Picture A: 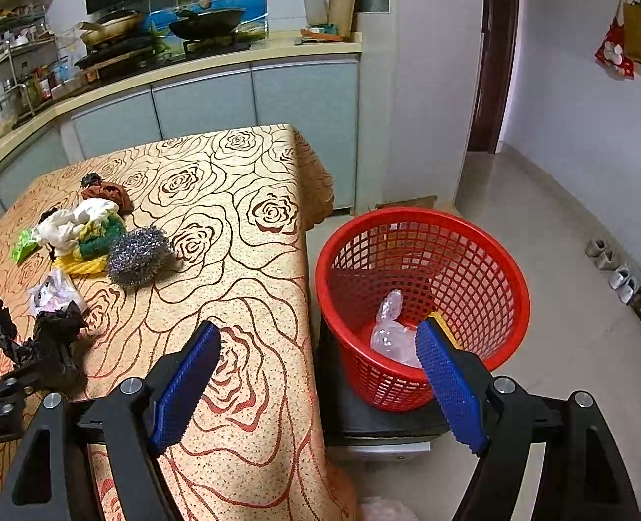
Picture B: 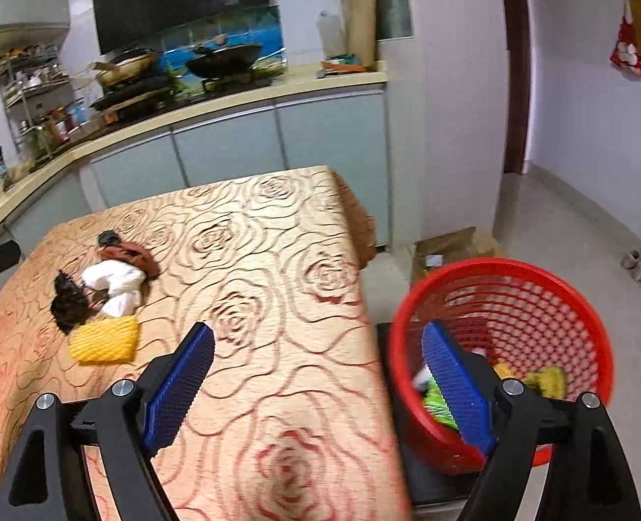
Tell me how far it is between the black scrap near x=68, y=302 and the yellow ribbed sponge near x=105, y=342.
About 90 millimetres, straight-line.

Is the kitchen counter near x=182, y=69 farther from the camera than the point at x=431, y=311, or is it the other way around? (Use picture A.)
The kitchen counter near x=182, y=69, by depth.

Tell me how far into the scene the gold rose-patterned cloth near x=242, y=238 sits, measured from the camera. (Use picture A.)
Maybe 300 millimetres.

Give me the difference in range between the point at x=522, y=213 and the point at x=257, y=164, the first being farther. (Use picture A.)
About 1023 millimetres further away.

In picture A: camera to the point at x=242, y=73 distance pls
It's about 872 millimetres away.

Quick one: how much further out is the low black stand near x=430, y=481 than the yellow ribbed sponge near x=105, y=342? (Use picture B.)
My estimate is 45 millimetres.

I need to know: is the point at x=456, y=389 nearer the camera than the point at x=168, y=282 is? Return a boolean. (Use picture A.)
True

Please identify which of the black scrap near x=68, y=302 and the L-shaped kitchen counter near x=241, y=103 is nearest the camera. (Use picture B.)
The black scrap sits closer.

